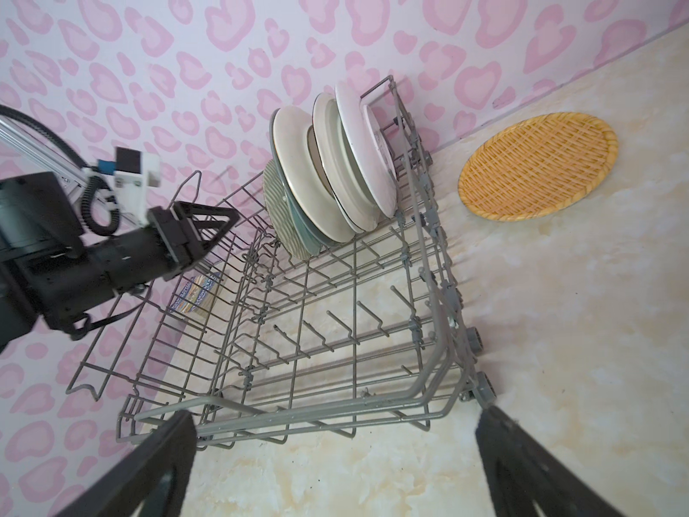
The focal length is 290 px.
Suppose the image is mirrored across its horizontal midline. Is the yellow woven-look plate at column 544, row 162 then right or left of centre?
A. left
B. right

B. right

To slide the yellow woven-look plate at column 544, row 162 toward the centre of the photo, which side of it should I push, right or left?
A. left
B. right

B. right

